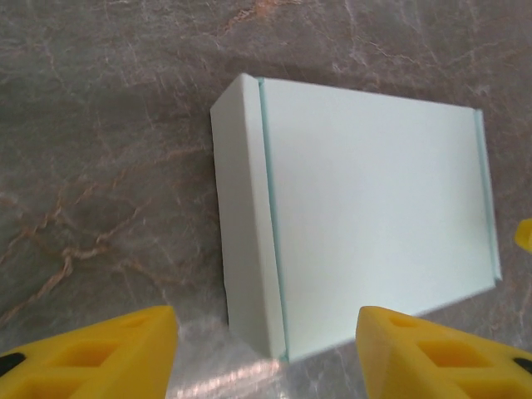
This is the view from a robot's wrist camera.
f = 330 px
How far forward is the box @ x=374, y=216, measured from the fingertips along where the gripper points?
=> 2.1 inches or so.
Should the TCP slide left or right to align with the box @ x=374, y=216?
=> That's right.
